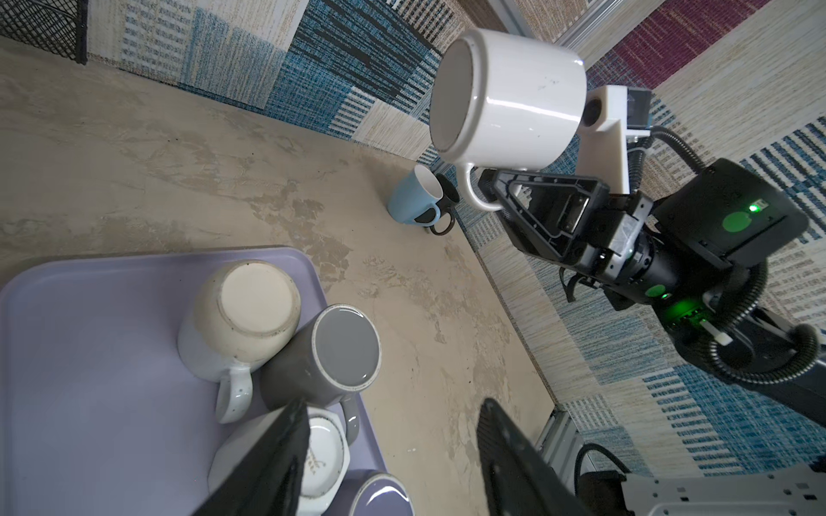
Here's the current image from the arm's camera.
Which horizontal direction in the frame leads the lilac tray @ 113,434 to the white mug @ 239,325?
A. left B. right

B.

Which direction in the image, down or up, should the white mug be moved toward the lilac tray @ 113,434?
A. down B. up

A.

Moving forward 2 in, would the gripper's fingertips stop short of the lilac tray @ 113,434?
A. Yes B. No

A.

